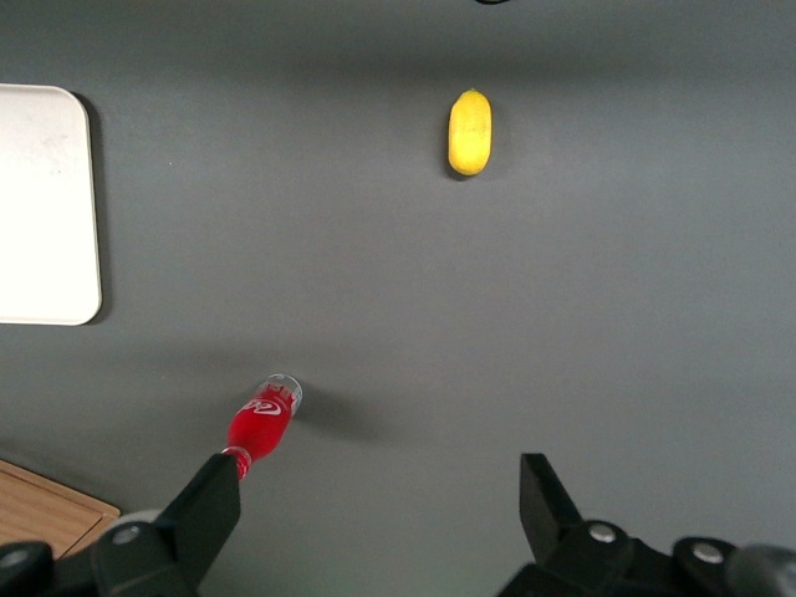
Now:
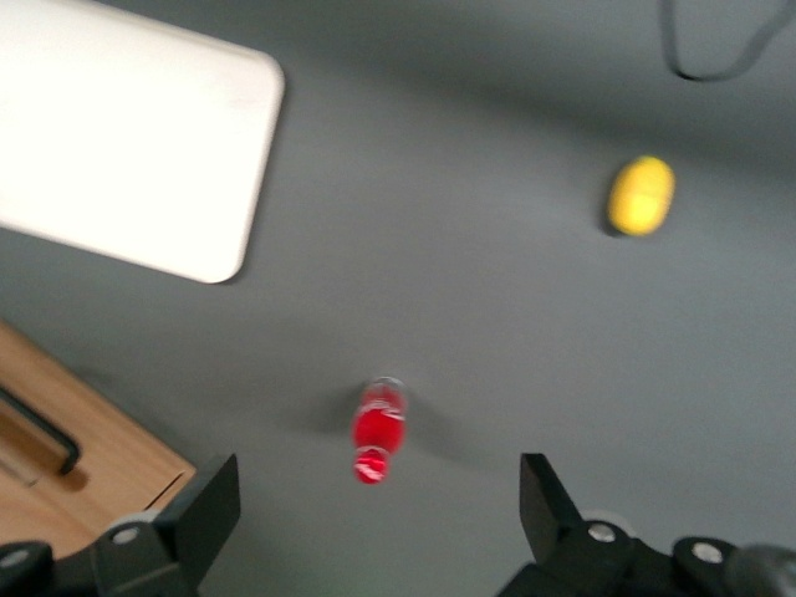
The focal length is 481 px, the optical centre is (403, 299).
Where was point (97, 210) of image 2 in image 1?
out of view
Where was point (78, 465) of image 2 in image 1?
out of view
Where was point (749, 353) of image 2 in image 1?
[632, 263]
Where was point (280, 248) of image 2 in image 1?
[137, 274]
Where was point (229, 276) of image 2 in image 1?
[95, 313]
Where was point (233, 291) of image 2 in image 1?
[105, 327]
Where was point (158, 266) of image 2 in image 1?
[23, 322]
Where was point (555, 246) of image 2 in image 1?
[406, 205]
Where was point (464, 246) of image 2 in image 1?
[315, 227]
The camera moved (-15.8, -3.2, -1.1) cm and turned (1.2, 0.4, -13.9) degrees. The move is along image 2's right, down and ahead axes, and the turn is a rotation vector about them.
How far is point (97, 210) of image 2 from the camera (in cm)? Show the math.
Match in image 1: out of view, so can't triangulate
Estimated depth ≈ 56.9 cm
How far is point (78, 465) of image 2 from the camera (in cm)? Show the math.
Match in image 1: out of view, so can't triangulate
Estimated depth ≈ 50.6 cm
